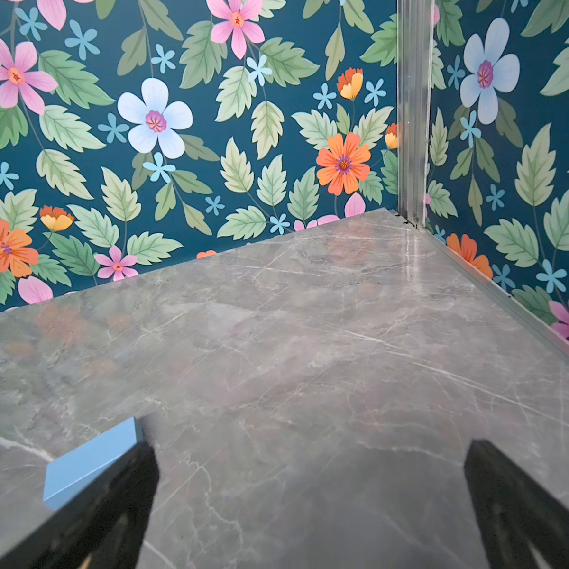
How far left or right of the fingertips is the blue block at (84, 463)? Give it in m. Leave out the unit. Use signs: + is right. -0.155
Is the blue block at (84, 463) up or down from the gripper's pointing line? down
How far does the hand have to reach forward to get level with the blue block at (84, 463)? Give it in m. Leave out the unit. 0.086
